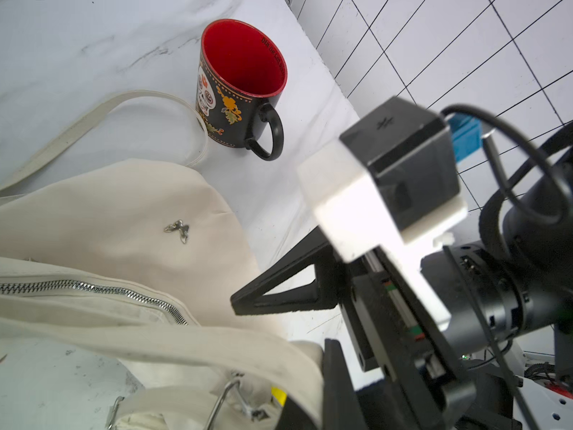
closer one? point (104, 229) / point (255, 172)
Point (104, 229) is closest.
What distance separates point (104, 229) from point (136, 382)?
Around 0.148 m, point to point.
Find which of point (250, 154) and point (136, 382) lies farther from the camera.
Farther: point (250, 154)
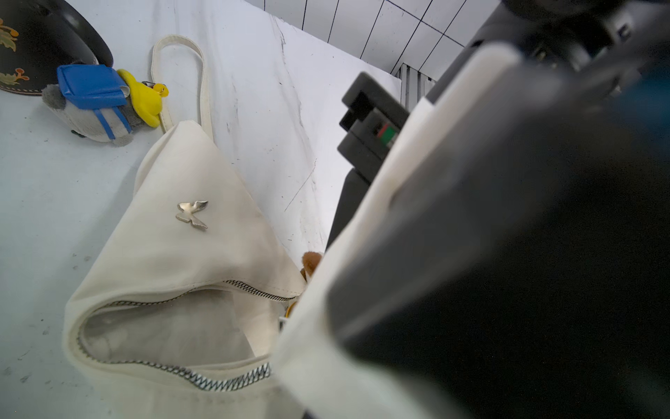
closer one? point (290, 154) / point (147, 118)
Point (147, 118) is closest.
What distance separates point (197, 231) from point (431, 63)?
Around 0.575 m, point to point.
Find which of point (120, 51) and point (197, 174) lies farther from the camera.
Farther: point (120, 51)
